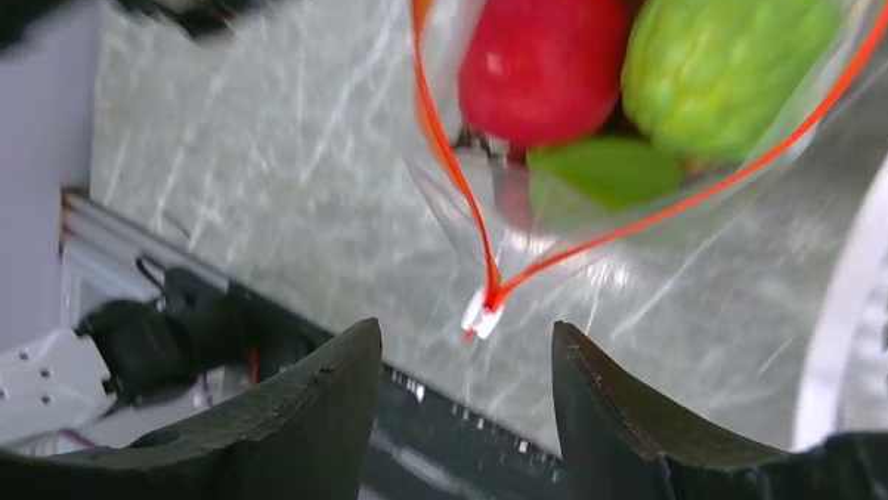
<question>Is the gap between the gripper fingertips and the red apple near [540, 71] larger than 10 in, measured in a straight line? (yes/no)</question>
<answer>No</answer>
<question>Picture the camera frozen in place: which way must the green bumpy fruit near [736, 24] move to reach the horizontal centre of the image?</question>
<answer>Left</answer>
